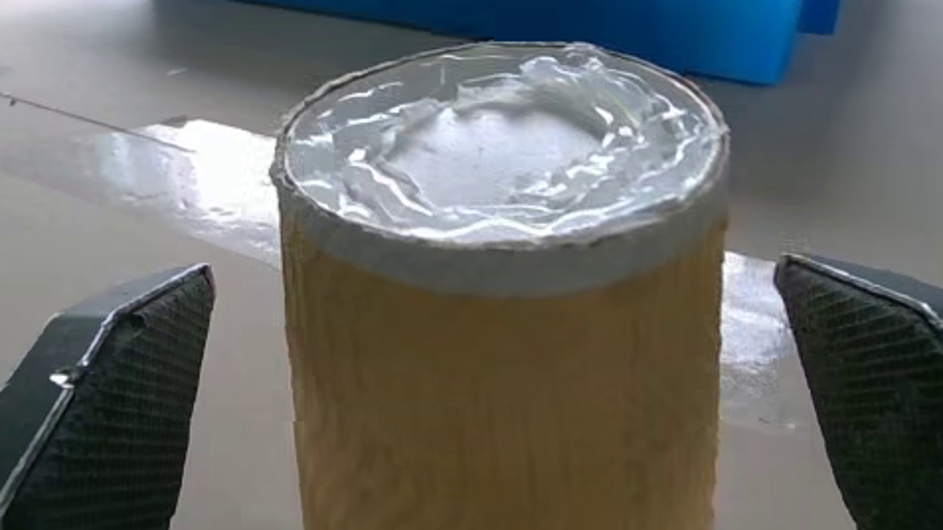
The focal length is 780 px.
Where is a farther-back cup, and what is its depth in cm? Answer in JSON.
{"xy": [501, 378], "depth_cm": 8.4}
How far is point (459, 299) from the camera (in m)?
0.082
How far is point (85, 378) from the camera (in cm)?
6.8
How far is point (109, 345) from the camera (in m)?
0.073
